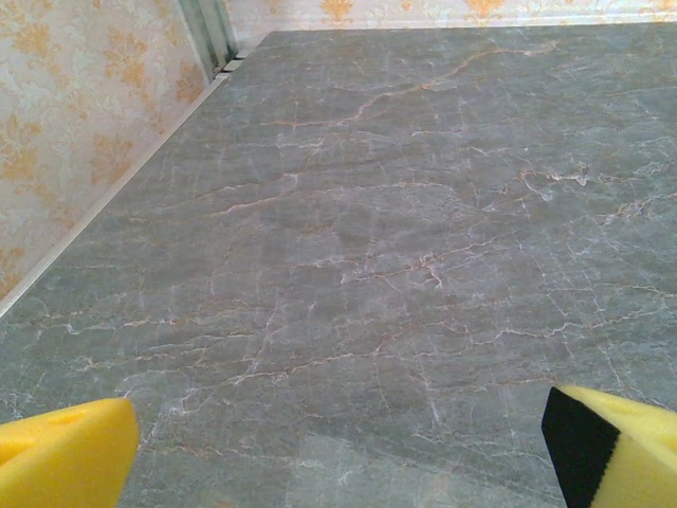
closer to viewer the spot at 666,229 vs the spot at 471,489 = The spot at 471,489
the spot at 522,118 camera range = 0.287 meters
closer one (the spot at 563,348, the spot at 572,464) = The spot at 572,464
